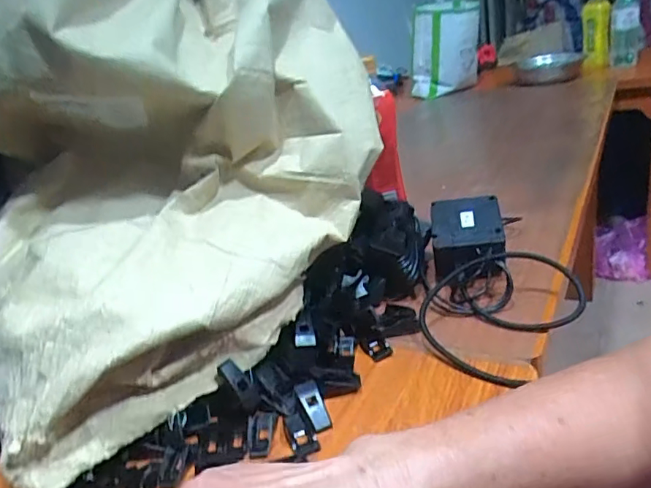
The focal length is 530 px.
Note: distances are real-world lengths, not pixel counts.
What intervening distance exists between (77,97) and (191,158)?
0.359 feet

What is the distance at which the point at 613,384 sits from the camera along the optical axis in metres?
0.288

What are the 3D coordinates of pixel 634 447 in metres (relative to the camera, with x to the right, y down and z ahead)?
(0.159, 0.104, 0.272)

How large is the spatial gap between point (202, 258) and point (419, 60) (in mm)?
1414

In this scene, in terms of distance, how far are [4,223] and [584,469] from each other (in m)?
0.516

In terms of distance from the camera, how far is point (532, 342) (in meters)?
0.449

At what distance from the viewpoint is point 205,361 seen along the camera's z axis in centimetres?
41.9

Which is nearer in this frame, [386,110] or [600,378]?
[600,378]

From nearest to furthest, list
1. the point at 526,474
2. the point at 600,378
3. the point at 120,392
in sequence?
the point at 526,474 → the point at 600,378 → the point at 120,392

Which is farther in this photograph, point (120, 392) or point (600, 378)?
point (120, 392)

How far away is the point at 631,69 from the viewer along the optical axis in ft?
5.468

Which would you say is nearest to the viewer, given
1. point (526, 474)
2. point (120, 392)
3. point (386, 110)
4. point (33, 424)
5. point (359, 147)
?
point (526, 474)

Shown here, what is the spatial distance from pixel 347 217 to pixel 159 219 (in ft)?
0.565

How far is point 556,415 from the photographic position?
0.271m

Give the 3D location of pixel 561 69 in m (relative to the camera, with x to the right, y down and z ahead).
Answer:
(0.701, -0.520, 1.575)

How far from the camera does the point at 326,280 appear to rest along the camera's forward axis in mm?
549

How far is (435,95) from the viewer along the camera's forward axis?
1.712 meters

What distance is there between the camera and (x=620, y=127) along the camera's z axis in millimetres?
1481

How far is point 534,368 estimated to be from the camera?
41.7 cm

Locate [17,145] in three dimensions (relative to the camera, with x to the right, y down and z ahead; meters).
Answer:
(-0.298, -0.096, 0.512)

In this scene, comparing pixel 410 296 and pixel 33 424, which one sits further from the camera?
pixel 410 296

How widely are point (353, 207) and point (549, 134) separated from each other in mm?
1101

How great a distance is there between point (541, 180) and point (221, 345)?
824 millimetres
